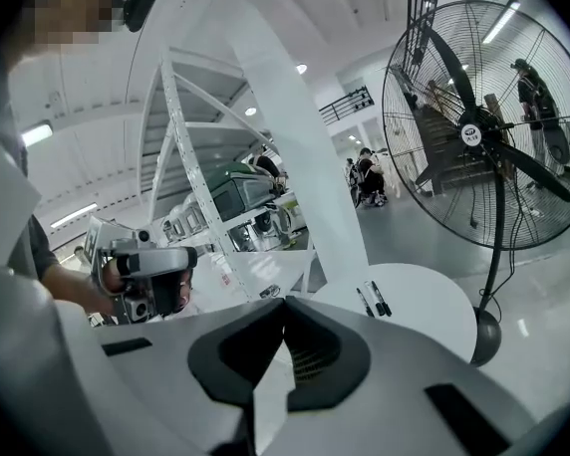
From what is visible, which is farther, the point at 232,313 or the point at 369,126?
the point at 369,126

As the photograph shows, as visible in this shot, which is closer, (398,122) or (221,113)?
(221,113)

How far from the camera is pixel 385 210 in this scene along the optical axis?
2.317 m

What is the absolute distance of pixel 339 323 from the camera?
6.7cm

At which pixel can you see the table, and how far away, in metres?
(418, 302), 0.305 metres

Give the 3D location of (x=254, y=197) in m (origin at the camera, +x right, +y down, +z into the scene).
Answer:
(-0.137, -0.136, 0.655)

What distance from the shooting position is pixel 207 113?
899 millimetres

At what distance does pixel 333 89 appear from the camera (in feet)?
13.335

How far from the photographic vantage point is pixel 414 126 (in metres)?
1.398

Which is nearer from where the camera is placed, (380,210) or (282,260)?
(282,260)

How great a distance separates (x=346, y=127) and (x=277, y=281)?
579.8 centimetres

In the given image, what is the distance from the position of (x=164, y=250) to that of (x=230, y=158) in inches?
41.42

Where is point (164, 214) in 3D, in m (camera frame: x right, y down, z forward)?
(-1.402, -0.148, 1.477)

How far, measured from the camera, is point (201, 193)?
439mm

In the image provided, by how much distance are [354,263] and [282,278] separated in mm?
402

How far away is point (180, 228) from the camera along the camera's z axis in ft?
3.380

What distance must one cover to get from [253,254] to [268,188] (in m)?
0.796

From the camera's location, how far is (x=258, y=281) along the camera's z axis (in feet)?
2.877
